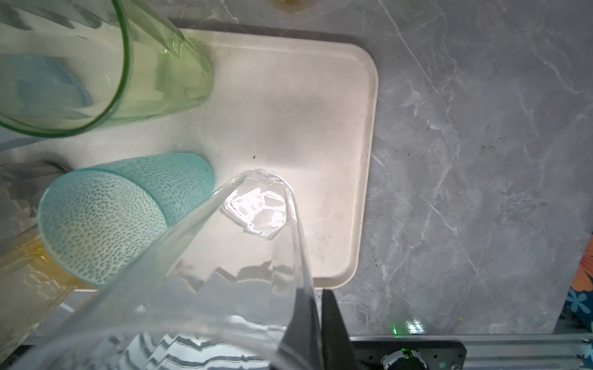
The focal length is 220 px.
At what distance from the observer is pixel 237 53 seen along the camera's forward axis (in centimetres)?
22.6

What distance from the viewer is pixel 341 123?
24.5 cm

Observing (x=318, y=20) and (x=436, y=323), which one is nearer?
(x=318, y=20)

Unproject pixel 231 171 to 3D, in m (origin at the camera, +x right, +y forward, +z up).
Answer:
(-0.072, 0.261, 0.016)

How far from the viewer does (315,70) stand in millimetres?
230

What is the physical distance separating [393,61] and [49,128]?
0.883 ft

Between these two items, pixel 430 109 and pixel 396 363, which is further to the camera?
pixel 396 363

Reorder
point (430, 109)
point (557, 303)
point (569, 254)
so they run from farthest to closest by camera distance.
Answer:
point (557, 303)
point (569, 254)
point (430, 109)

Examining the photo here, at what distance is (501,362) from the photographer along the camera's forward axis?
350 millimetres

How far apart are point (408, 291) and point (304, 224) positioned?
17.8 cm

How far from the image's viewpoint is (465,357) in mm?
334

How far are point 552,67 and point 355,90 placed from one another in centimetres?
23.2

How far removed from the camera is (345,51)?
0.726ft

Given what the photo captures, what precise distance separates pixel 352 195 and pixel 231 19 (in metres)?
0.218

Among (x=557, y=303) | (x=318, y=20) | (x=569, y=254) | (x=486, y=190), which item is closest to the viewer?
(x=318, y=20)

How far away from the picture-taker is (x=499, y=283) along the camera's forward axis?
312 millimetres

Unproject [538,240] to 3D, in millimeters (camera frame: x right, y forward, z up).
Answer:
(338, 293, -73)

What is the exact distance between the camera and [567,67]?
9.03 inches

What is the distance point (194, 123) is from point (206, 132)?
15 millimetres

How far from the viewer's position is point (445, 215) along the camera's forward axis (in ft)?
0.925

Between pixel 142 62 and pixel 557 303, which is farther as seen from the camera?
pixel 557 303

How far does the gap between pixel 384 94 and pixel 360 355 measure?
1.129 ft

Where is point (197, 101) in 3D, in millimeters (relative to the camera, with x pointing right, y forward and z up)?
(-91, 214, 74)
